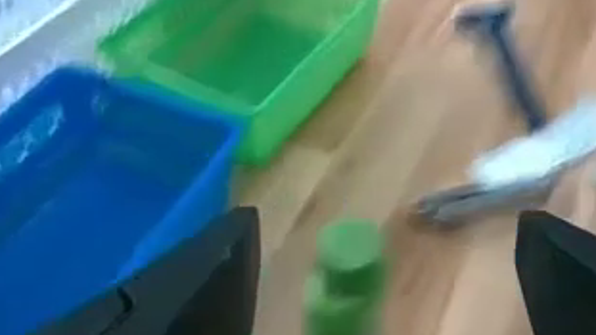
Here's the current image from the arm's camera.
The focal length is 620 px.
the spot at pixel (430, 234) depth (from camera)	31.7 cm
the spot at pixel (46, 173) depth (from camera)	33.4 cm
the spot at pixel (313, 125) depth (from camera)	37.6 cm
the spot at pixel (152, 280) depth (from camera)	7.9 cm
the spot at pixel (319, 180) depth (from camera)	34.6 cm
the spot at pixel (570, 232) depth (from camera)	9.2 cm
